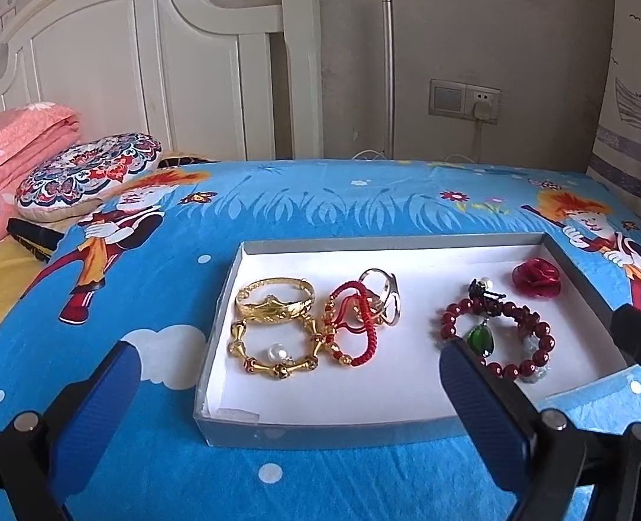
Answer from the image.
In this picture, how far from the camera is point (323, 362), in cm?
23.4 cm
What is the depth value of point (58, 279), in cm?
30.6 cm
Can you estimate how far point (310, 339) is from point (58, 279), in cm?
27.1 cm
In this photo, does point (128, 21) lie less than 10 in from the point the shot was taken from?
no
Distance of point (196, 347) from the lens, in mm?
247 mm
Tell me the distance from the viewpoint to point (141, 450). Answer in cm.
17.5 cm
